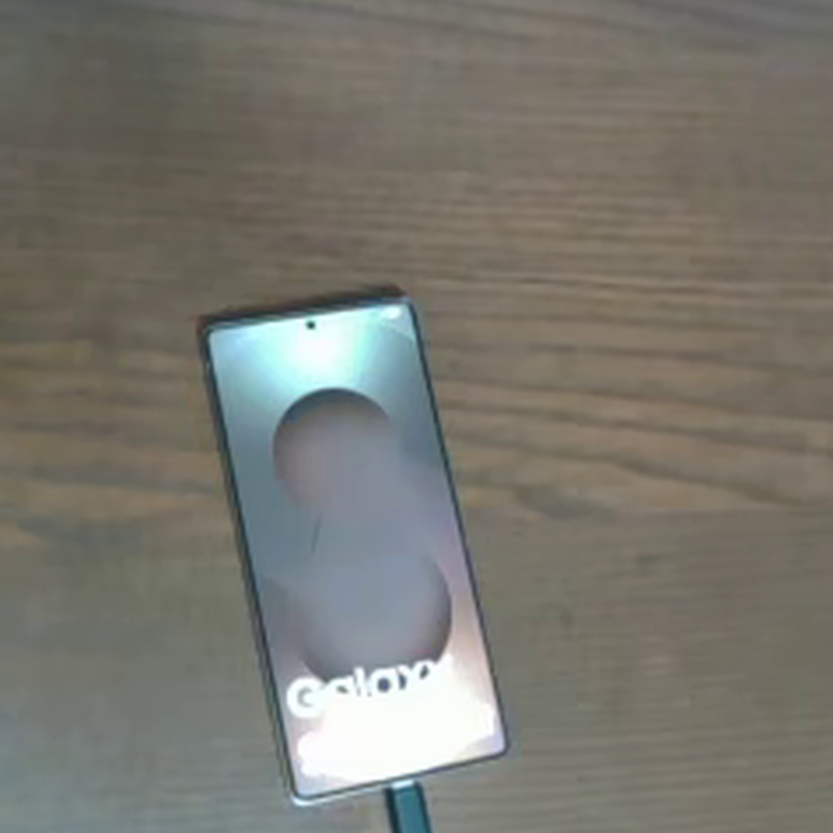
Q: Can u tell how long the phone is
a. 16.3 cm
b. 28.7 cm
A: a
Q: Tell me if the phone is wider than 4 cm.
a. Yes
b. No
A: a
